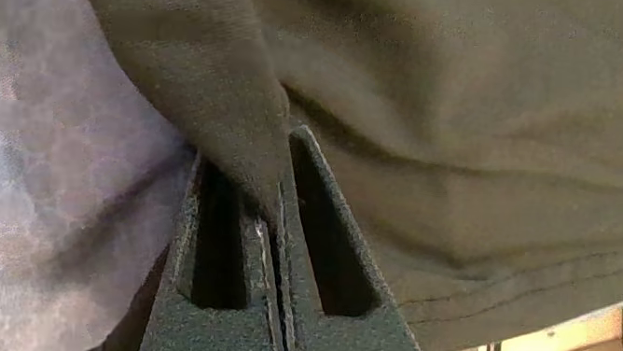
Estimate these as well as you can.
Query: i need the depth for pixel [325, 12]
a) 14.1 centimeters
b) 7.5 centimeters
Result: a)
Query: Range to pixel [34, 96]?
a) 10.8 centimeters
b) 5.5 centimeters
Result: a)
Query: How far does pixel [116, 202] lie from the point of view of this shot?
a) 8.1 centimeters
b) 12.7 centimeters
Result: b)
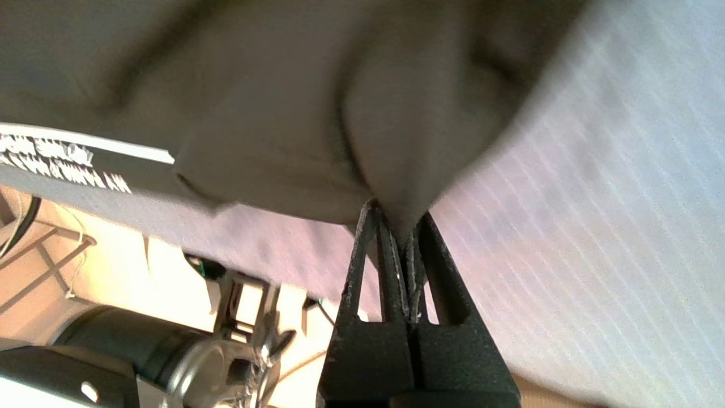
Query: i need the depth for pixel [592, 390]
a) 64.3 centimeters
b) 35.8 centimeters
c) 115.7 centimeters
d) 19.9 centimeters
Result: d)
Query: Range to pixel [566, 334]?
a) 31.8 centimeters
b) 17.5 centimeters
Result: b)
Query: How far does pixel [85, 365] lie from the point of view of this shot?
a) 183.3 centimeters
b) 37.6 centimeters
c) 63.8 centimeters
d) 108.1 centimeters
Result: b)
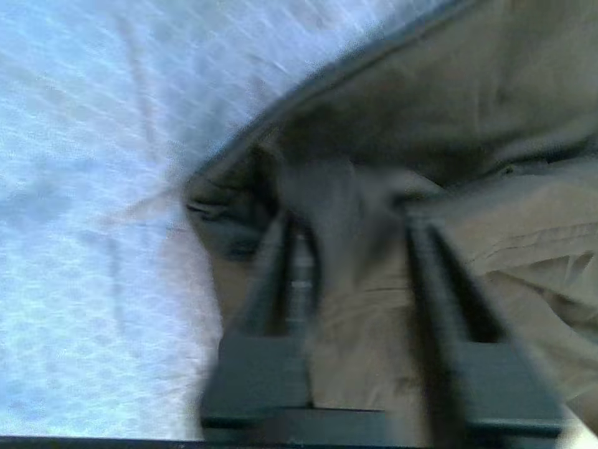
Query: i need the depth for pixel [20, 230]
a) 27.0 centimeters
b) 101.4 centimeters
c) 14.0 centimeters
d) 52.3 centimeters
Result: c)
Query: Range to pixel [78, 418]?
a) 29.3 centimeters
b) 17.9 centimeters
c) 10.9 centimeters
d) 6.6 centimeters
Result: b)
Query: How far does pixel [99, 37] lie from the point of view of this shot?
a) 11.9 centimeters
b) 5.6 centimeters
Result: a)
